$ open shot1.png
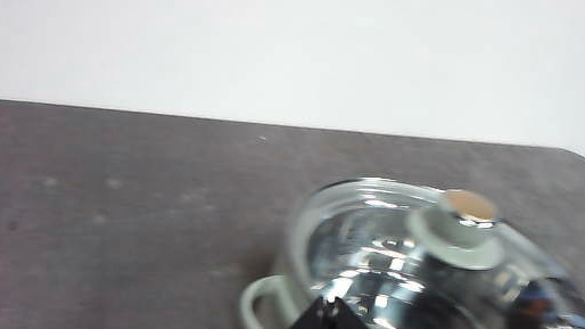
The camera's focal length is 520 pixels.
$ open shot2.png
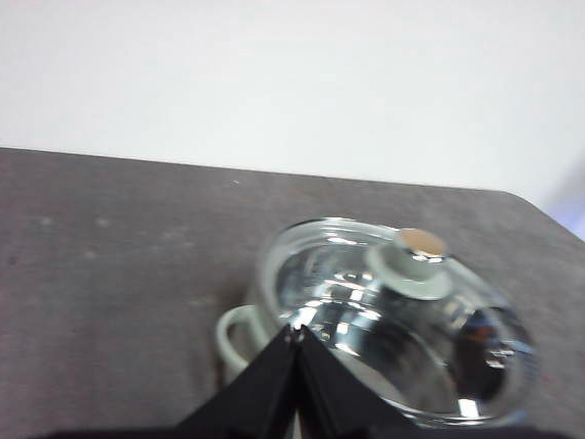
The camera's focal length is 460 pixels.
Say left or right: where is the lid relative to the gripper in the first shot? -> right
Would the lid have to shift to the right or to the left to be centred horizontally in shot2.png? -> left
